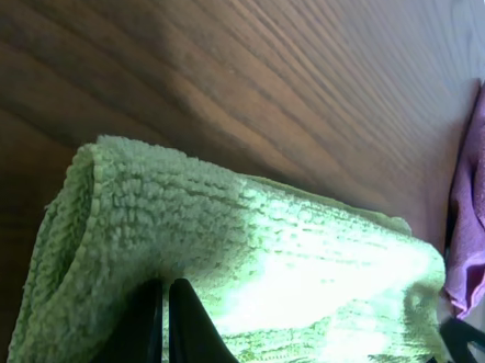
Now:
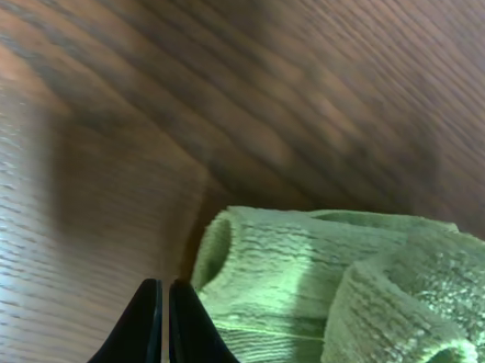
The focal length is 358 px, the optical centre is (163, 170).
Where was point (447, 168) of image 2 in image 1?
[191, 18]
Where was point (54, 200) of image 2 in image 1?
out of view
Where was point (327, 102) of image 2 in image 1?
out of view
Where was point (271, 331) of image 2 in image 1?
out of view
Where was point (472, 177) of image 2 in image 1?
[240, 42]
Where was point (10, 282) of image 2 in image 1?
out of view
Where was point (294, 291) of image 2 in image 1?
out of view
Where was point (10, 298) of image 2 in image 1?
out of view
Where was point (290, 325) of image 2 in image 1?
out of view
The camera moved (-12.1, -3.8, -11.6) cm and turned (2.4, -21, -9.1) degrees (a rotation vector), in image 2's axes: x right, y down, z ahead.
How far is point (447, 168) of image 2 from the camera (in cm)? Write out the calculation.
Same point in image 1: (191, 18)
Lens distortion: small
With the camera's turn undone = (191, 18) rotated by (-2.4, 21, 9.1) degrees = (358, 37)
Disparity in y = 37 − 168 = -131 px
Pixels from centre = 37 − 170 = -133 px
Depth = (focal length × move down − pixels from centre × move ahead) ÷ disparity = (358 × (-3.8) − (-133) × (-11.6)) ÷ (-131) = (-1360.4 − 1542.8) ÷ (-131) = -2903.2 ÷ (-131) = 22.2 cm
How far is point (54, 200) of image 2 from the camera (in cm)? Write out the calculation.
Same point in image 1: out of view, so can't triangulate
Depth ≈ 14.5 cm
